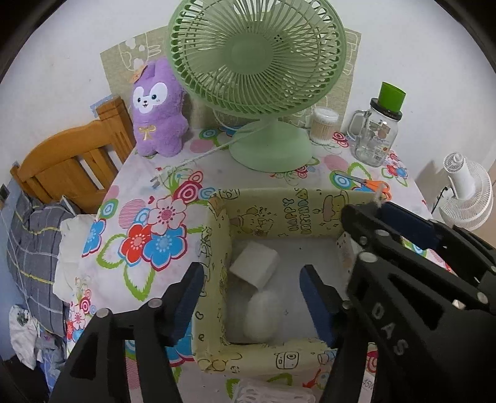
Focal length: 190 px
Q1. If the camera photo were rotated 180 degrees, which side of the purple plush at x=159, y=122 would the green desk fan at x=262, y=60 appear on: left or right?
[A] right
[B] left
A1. B

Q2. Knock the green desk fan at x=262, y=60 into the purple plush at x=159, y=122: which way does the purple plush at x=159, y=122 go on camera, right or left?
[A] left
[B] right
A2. A

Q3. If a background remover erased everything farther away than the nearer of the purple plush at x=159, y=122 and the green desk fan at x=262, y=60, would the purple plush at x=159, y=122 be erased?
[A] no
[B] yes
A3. B

